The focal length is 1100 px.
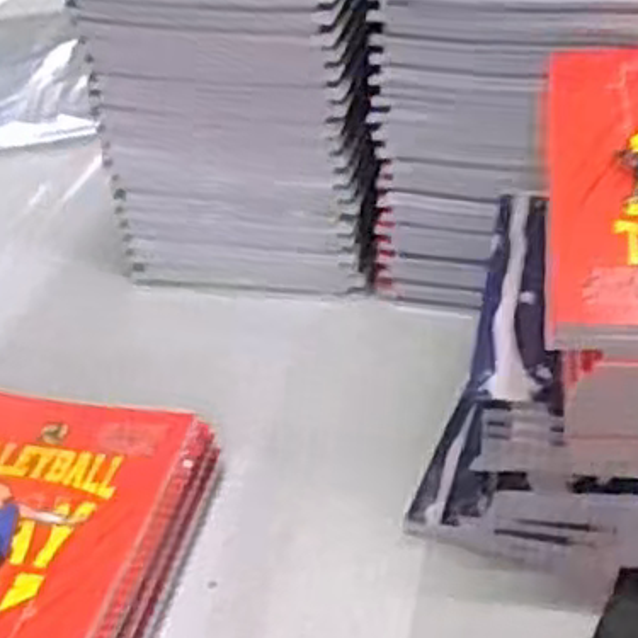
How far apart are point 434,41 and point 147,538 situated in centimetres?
28.4

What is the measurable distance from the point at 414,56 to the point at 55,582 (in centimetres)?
31.2

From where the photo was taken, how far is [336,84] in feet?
1.93

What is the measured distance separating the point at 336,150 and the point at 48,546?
0.860 feet

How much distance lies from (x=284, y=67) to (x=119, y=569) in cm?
27.0

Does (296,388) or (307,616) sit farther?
(296,388)

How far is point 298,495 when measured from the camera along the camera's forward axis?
0.58 meters

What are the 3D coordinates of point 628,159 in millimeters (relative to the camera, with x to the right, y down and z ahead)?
(130, -67, 459)

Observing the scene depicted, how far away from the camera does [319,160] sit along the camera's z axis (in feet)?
2.05

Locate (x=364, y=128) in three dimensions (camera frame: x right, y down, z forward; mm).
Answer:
(25, -104, 606)

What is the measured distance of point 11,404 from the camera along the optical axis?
59.4 cm

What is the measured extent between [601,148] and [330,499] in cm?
23.0

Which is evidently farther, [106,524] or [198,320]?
[198,320]

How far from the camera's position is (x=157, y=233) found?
0.69 meters

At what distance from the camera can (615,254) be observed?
16.51 inches

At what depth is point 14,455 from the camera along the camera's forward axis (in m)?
0.56

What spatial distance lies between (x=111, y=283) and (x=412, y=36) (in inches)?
10.43

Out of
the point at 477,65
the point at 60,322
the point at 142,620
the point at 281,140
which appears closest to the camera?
the point at 142,620

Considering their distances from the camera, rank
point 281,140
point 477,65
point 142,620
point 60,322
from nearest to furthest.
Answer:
point 142,620
point 477,65
point 281,140
point 60,322

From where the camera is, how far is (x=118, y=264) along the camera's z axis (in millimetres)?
727

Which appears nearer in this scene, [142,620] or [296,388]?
[142,620]

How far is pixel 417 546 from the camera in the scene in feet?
1.78

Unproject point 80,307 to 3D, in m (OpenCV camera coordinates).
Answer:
(-0.149, -0.007, 0.702)
